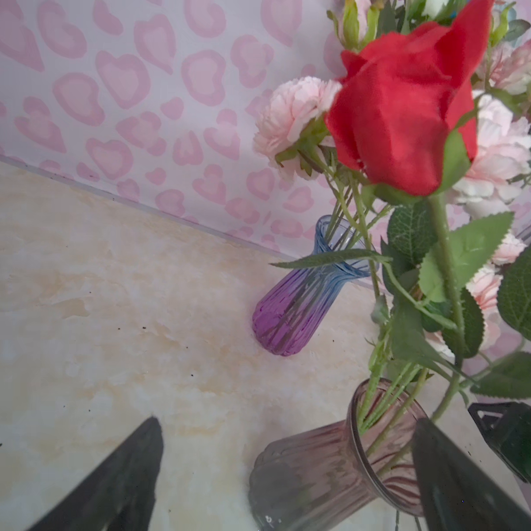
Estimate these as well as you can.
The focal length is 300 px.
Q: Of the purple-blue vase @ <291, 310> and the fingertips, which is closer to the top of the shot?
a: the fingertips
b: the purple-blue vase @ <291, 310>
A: b: the purple-blue vase @ <291, 310>
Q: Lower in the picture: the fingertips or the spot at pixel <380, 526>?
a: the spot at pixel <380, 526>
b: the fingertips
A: a: the spot at pixel <380, 526>
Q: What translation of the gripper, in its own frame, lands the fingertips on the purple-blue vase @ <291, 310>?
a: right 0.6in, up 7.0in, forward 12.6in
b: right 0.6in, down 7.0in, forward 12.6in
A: b: right 0.6in, down 7.0in, forward 12.6in
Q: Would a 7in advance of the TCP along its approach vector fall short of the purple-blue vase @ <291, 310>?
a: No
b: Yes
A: b: Yes
